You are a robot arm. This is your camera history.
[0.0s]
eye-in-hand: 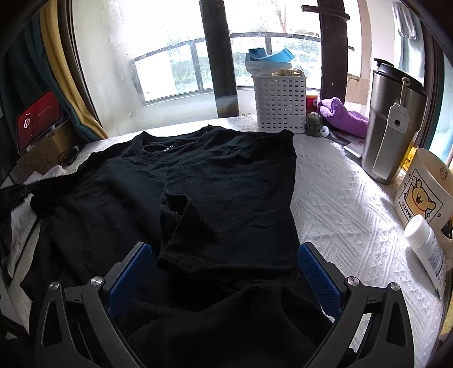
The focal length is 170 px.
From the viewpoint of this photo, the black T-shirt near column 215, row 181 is 23 cm away.
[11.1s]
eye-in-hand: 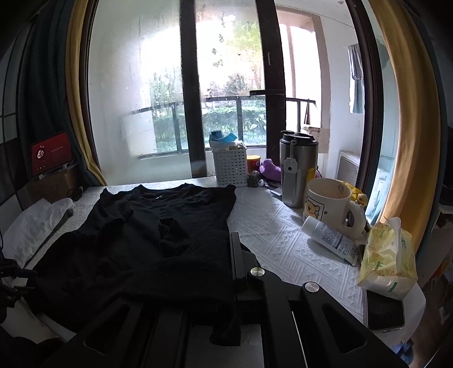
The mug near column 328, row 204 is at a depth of 27 cm.
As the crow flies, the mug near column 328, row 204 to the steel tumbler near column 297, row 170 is 10 cm.
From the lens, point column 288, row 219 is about 36 cm away.
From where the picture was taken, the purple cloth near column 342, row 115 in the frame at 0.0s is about 24 cm away.
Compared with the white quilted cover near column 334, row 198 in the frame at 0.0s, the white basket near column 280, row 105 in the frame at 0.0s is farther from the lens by 9 cm.
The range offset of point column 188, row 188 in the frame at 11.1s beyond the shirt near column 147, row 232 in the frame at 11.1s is 17 cm.
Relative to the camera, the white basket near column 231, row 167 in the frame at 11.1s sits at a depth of 50 cm.
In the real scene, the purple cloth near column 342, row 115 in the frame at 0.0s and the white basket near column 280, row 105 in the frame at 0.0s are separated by 12 cm, point to point.
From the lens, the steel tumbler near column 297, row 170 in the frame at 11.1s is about 34 cm away.
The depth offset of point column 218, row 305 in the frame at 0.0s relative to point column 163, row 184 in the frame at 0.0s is -15 cm.
